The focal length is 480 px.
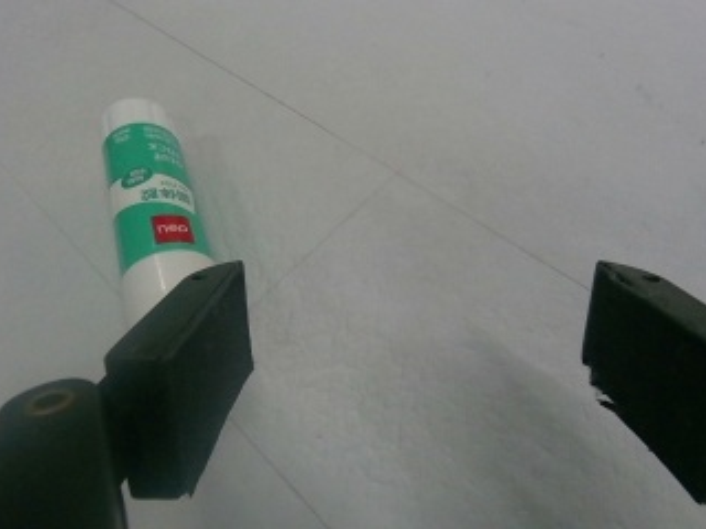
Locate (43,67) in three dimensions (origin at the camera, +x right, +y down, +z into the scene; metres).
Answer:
(-0.145, -0.092, 0.229)

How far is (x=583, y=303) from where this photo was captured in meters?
0.14

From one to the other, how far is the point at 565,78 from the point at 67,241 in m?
0.19

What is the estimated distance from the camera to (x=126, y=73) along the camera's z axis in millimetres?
218

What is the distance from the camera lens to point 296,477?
0.395 feet

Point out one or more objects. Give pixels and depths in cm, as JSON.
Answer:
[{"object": "glue stick", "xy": [151, 199], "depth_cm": 14.1}]

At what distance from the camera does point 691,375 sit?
6.7 cm

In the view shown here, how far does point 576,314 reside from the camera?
0.13m

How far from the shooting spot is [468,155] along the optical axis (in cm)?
16.8

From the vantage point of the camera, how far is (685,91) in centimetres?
17.2

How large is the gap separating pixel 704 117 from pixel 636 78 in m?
0.03

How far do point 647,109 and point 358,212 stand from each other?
0.11 metres

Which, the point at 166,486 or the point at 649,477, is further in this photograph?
the point at 649,477

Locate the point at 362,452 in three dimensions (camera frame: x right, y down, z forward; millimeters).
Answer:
(3, 48, 121)

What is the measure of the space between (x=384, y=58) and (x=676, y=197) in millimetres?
123

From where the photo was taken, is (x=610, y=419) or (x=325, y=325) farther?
(x=325, y=325)

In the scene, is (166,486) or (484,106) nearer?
(166,486)

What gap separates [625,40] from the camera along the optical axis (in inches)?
7.50
